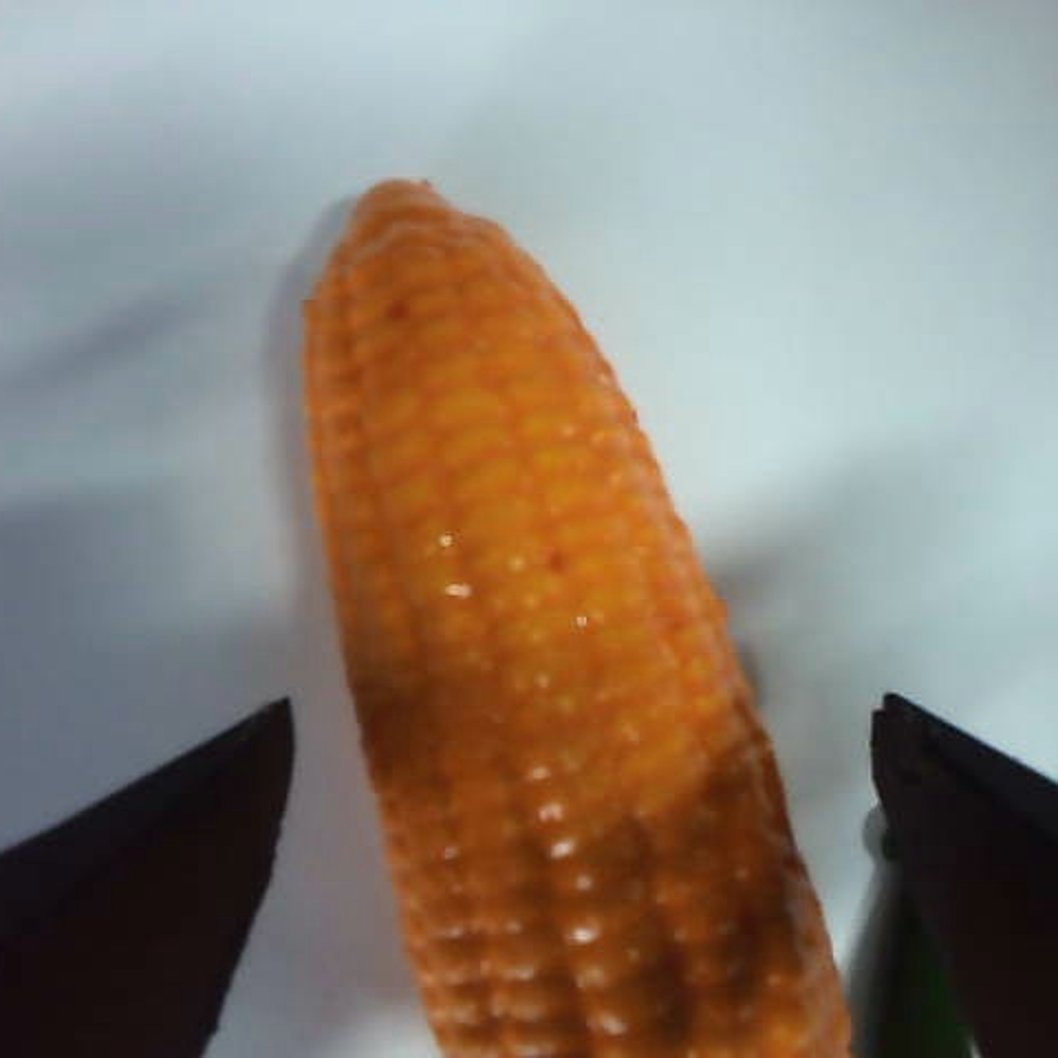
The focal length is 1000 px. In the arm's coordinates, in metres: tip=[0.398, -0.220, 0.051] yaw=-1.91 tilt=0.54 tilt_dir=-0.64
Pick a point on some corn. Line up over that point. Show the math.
Corn: pixel (609, 902)
Where the gripper would land: (585, 733)
Gap right in the image ≈ -0.002 m
Gap up in the image ≈ -0.016 m
Image right, in the arm's axes = (cos(yaw), sin(yaw)) = (cos(-1.91), sin(-1.91)) = (-0.333, -0.943)
Image up, in the arm's axes = (-sin(yaw), cos(yaw)) = (0.943, -0.333)
Move = gap right × image right + gap up × image up = -0.002 × (-0.333, -0.943) + (-0.016) × (0.943, -0.333) = (-0.014, 0.007) m
Goal = tip + move = (0.398, -0.220) + (-0.014, 0.007) = (0.384, -0.213) m
Length of the move = √((-0.014)² + 0.007²) = 0.016 m
Lined up before moving (within 0.02 m)? 0.016 < 0.02, so yes
